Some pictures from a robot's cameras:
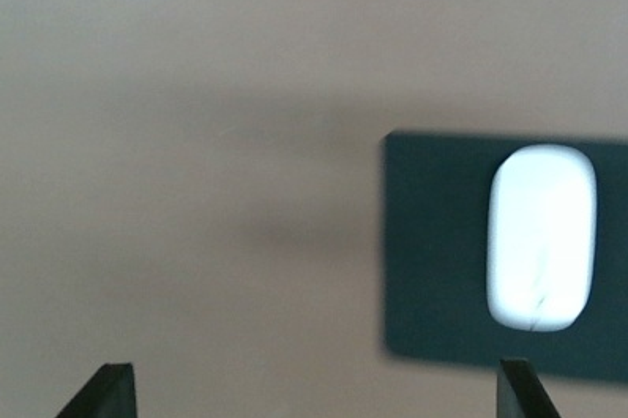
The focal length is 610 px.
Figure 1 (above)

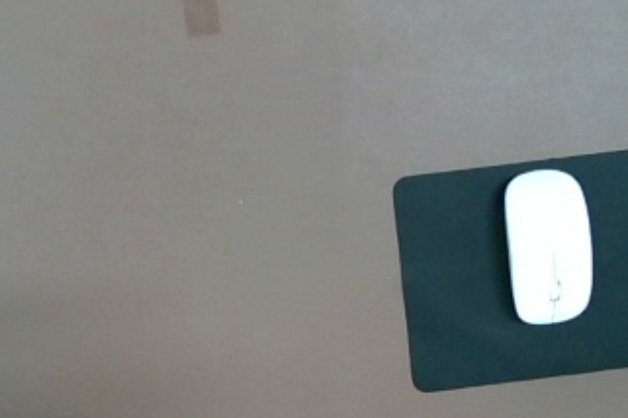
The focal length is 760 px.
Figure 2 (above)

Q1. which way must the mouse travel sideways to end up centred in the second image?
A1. left

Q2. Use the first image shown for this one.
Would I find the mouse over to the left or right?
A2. right

